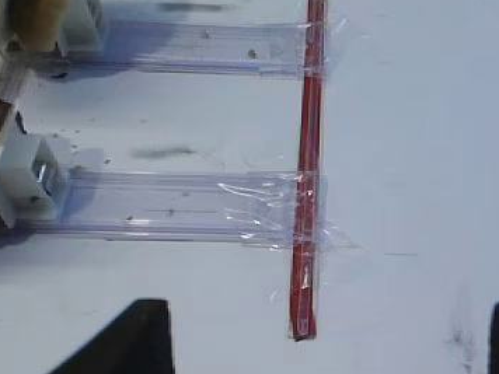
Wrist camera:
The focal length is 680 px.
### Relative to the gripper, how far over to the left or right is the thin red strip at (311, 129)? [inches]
Left 0.3 in.

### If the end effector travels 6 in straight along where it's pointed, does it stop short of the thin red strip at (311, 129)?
Yes.

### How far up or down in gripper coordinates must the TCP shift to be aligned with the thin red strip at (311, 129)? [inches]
Down 1.7 in.

